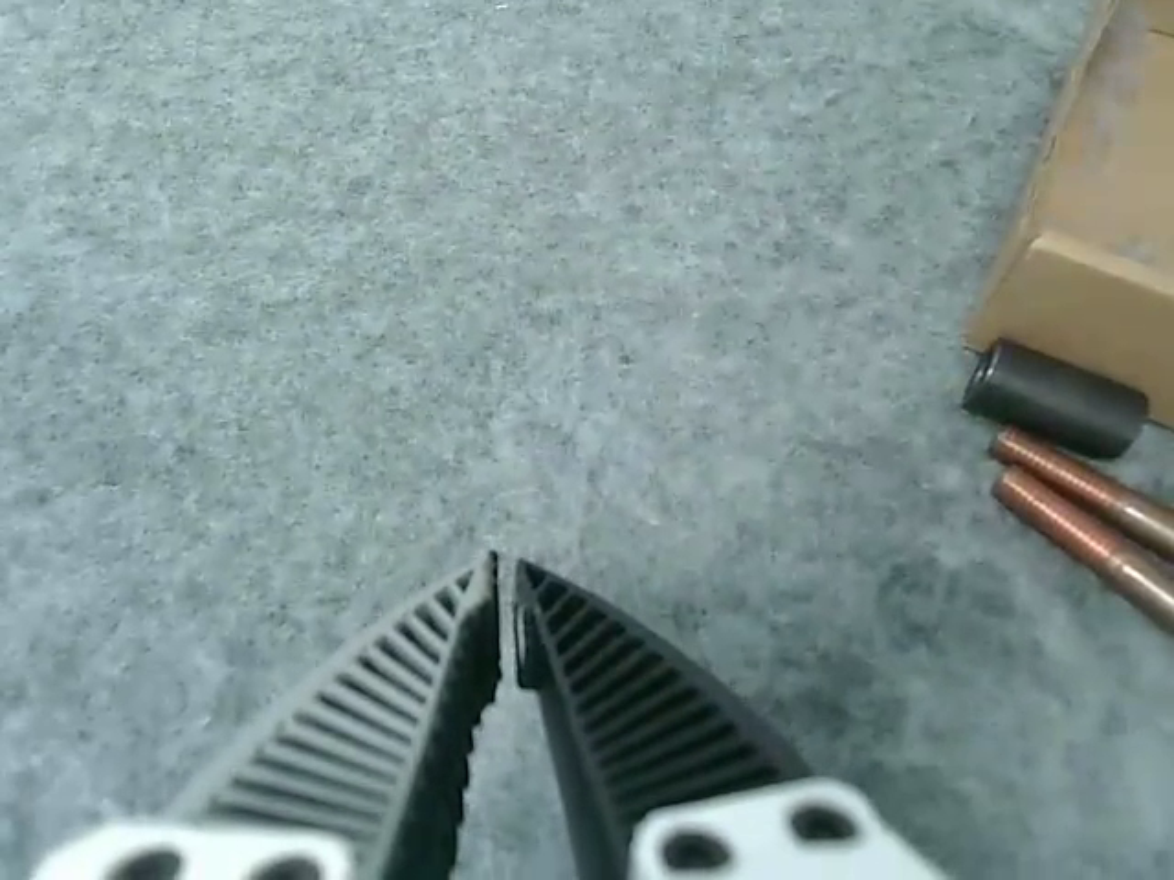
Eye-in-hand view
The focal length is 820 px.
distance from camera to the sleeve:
0.18 m
